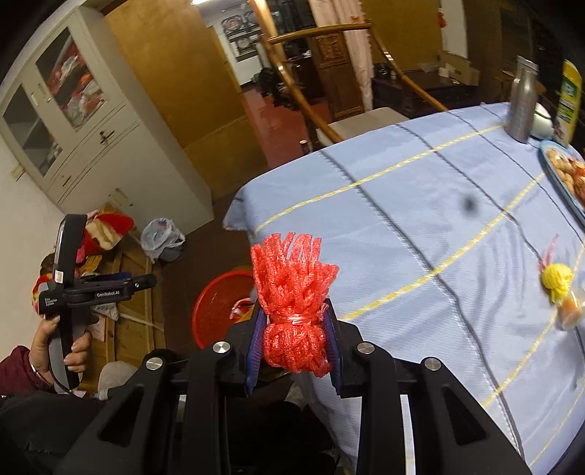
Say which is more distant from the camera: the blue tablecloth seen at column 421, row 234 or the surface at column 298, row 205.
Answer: the surface at column 298, row 205
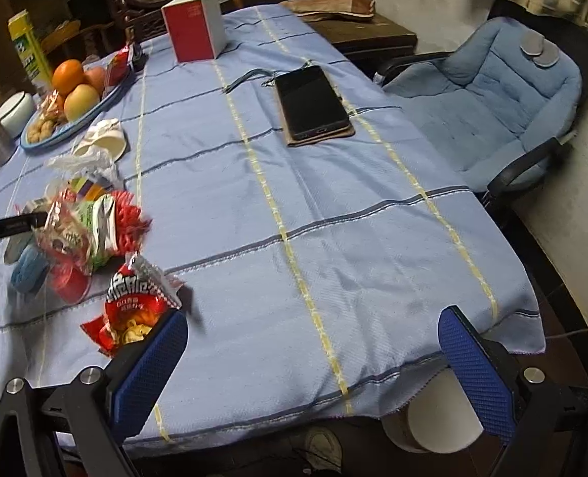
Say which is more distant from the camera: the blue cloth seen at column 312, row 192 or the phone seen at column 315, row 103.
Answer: the phone
